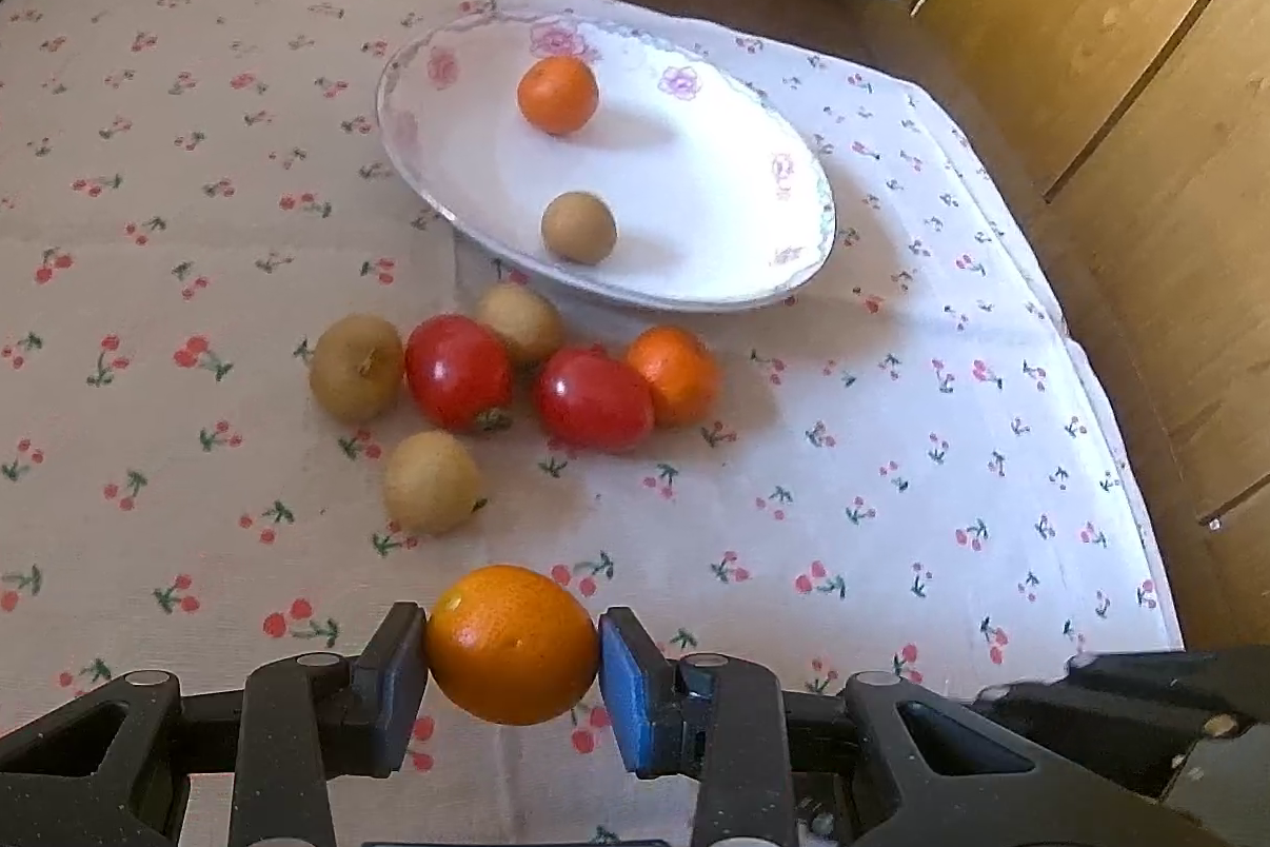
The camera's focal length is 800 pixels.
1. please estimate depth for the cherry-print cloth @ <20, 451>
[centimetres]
Estimated at 19.4 cm.
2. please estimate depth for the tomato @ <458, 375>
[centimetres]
Estimated at 21.7 cm.
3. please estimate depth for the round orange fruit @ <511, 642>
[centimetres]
Estimated at 14.4 cm.
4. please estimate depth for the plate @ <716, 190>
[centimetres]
Estimated at 31.8 cm.
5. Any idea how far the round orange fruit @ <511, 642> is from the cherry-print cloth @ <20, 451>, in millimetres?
Somewhere around 152 mm.
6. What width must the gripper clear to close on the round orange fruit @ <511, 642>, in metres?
Maybe 0.033 m.
